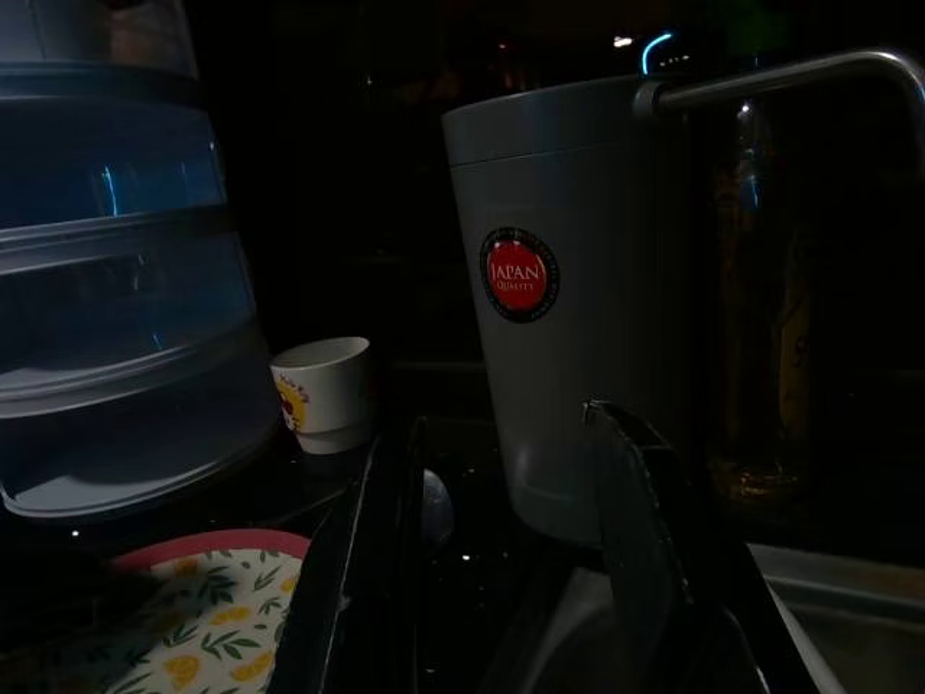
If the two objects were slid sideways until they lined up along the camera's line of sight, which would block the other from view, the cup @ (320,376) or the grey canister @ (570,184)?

the grey canister

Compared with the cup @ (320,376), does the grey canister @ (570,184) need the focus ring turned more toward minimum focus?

yes

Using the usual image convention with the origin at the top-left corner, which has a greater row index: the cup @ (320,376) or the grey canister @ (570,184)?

the cup

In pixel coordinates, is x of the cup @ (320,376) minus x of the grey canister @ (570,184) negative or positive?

negative

